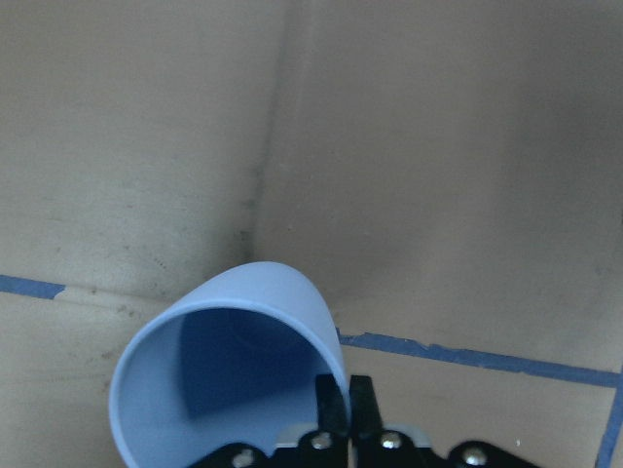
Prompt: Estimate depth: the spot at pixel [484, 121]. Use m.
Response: 0.265 meters

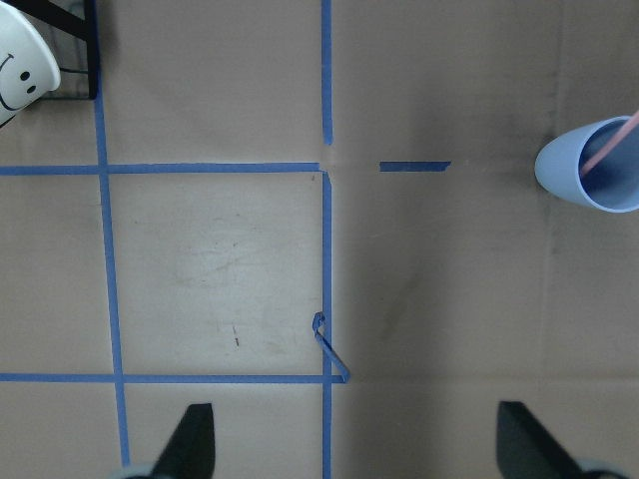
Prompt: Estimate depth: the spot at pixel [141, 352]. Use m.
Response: 0.526 meters

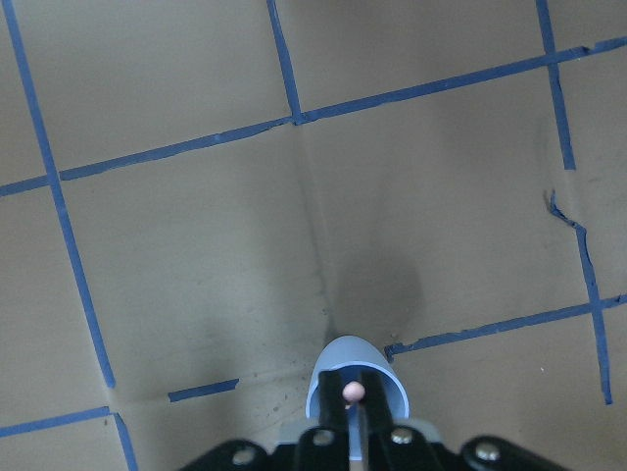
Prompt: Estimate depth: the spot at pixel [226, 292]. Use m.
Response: 0.446 meters

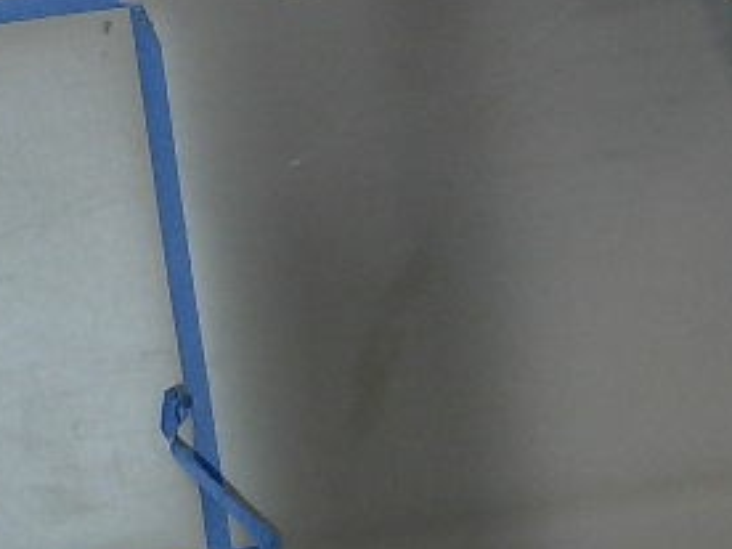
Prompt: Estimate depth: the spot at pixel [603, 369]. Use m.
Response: 0.524 meters

